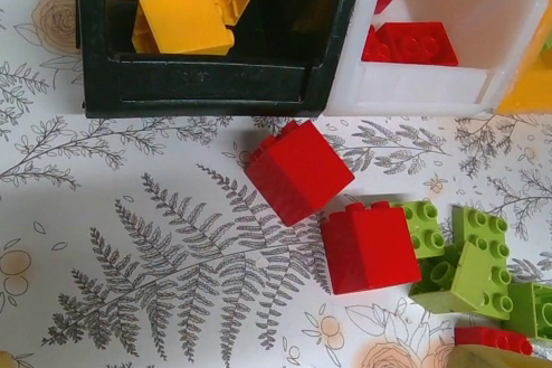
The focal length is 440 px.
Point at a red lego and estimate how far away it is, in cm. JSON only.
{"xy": [295, 169], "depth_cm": 21.0}
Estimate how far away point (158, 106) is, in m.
0.20
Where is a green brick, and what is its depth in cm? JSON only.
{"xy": [544, 309], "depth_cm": 25.0}
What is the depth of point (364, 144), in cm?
26.7
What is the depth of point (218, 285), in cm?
21.4
